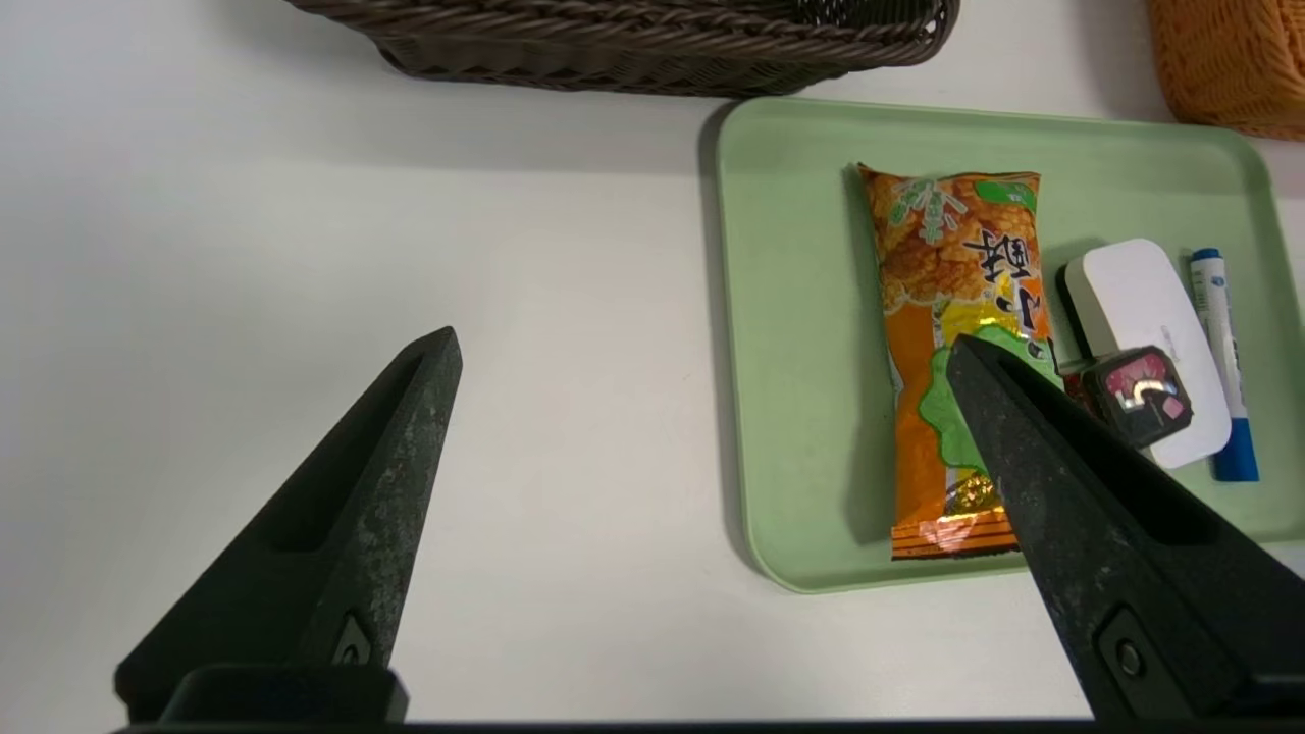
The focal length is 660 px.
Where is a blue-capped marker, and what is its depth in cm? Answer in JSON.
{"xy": [1235, 460], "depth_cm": 38.5}
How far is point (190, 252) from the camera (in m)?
0.31
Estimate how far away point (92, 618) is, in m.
0.27
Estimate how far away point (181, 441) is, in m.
0.29
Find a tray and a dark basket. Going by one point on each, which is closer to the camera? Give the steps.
Tray: pixel (1166, 185), depth ≈ 42.5 cm
Dark basket: pixel (655, 47), depth ≈ 27.2 cm
Depths: 27.2 < 42.5
Closer: dark basket
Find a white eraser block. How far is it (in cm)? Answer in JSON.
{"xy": [1135, 309], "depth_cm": 36.6}
